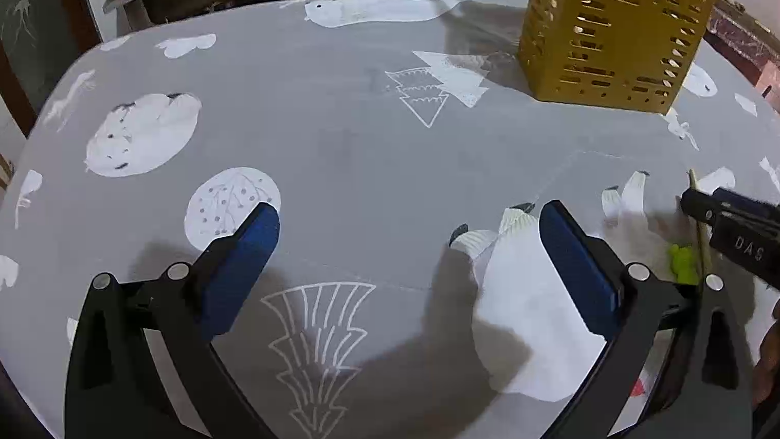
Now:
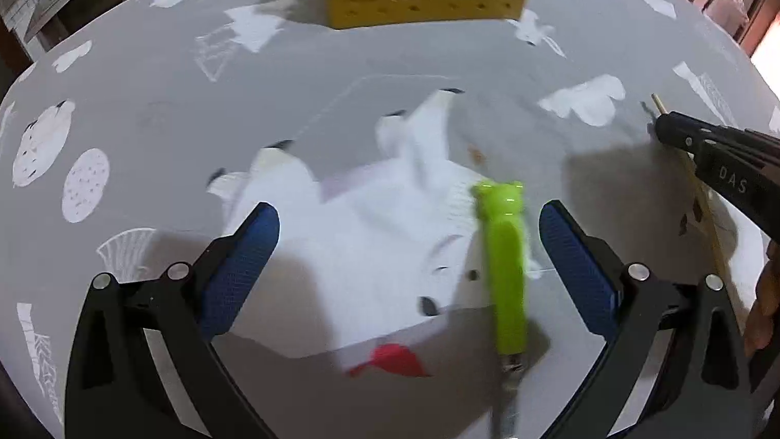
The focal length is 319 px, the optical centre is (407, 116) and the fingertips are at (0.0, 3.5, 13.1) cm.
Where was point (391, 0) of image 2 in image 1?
[591, 85]
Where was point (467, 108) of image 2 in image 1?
[653, 188]
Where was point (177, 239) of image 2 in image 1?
[404, 296]
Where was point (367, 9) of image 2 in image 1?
[570, 88]
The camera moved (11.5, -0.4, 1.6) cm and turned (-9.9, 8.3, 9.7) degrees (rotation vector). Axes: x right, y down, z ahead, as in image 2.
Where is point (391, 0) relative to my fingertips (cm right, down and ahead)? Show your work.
Same point in image 1: (591, 85)
Lens distortion: too large to triangulate
Depth by eye ≈ 21.6 cm
Right of the camera ≈ -1.1 cm
Down from the camera ≈ -8.2 cm
From the fingertips = (right, down, depth) − fingertips = (-1.1, -8.2, 21.6) − (0.0, 3.5, 13.1) = (-1.1, -11.7, 8.5) cm
Would the fingertips close on that exact spot? no
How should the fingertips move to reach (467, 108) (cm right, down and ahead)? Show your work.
Same point in image 1: (653, 188)
Lens distortion: too large to triangulate
Depth by eye ≈ 18.1 cm
Right of the camera = (x − centre x) × depth ÷ focal length = (467 − 407) × 18.1 ÷ 319 = 3.4 cm
Down from the camera = (y − centre y) × depth ÷ focal length = (108 − 116) × 18.1 ÷ 319 = -0.5 cm
From the fingertips = (right, down, depth) − fingertips = (3.4, -0.5, 18.1) − (0.0, 3.5, 13.1) = (3.4, -4.0, 5.0) cm
Would the fingertips close on that exact spot? no
